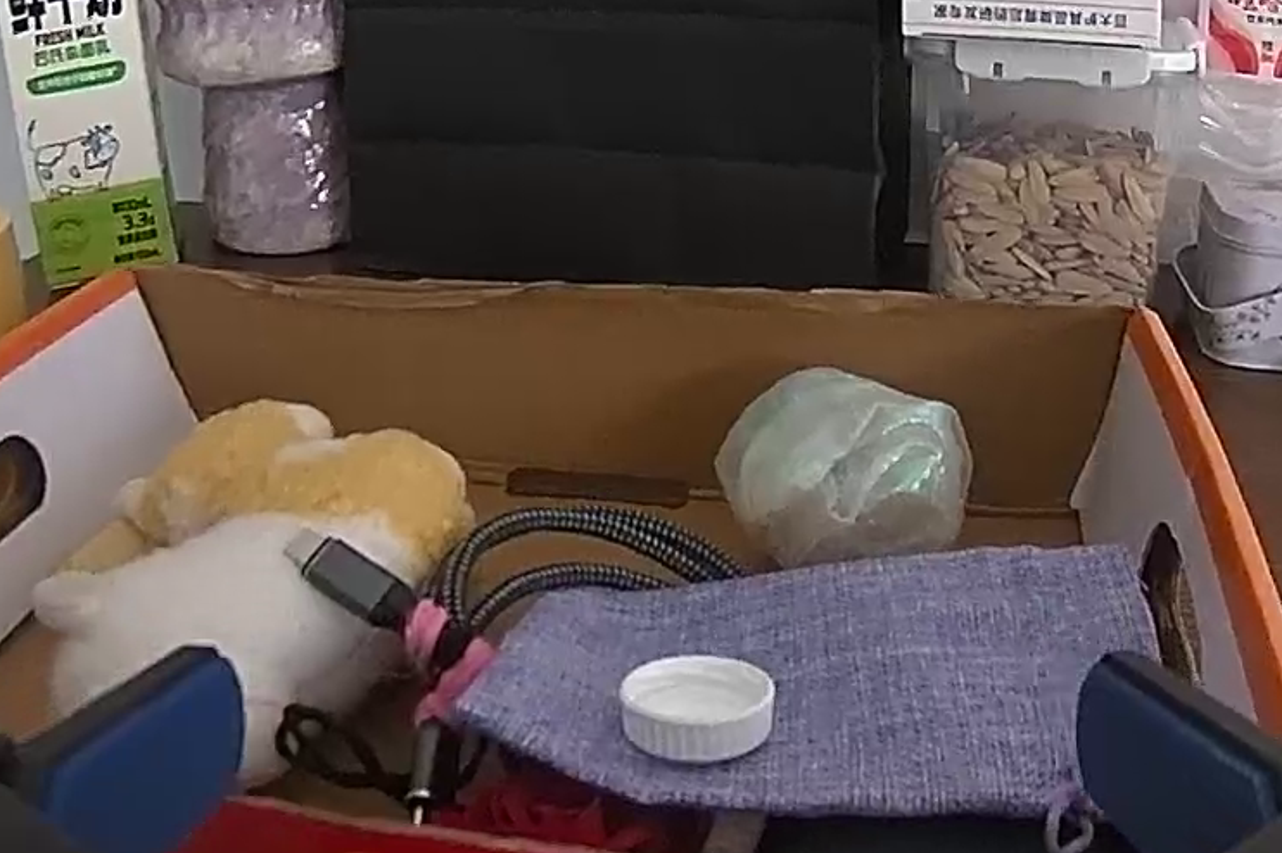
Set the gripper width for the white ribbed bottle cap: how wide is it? 2.9 cm
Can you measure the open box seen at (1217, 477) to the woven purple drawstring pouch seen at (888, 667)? 8.1 cm
